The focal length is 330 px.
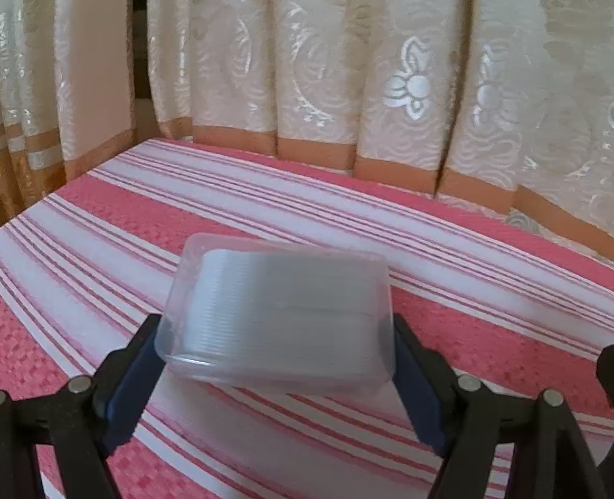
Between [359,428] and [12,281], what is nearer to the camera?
[359,428]

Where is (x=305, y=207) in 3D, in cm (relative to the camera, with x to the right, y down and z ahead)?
(-0.1, -3.9, 30.1)

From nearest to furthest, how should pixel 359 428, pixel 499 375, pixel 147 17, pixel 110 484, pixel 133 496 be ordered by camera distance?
1. pixel 110 484
2. pixel 133 496
3. pixel 359 428
4. pixel 499 375
5. pixel 147 17

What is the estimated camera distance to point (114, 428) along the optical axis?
0.197 ft

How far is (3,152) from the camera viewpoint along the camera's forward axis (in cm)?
49.5

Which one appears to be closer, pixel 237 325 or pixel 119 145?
pixel 237 325

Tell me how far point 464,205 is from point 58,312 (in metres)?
0.391

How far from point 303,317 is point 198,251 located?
1.86 inches

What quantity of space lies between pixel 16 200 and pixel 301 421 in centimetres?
88.3

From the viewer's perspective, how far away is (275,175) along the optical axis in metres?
0.346

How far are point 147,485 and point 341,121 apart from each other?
35.5cm

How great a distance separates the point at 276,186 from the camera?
32.7 cm

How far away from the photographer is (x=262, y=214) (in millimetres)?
286

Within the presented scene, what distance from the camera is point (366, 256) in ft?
0.411

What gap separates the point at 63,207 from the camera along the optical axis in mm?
263

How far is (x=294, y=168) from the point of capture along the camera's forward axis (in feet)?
1.196

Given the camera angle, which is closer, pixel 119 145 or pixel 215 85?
pixel 215 85

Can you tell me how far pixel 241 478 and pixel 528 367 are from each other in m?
0.193

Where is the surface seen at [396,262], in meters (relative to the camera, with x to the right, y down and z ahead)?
(0.072, 0.010, 0.252)

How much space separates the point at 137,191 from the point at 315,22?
0.840 ft

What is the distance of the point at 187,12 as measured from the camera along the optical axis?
0.941 ft

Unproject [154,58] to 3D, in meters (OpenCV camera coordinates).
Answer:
(-0.200, -0.257, 0.344)

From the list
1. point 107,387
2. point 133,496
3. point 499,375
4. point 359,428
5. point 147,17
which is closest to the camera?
point 107,387
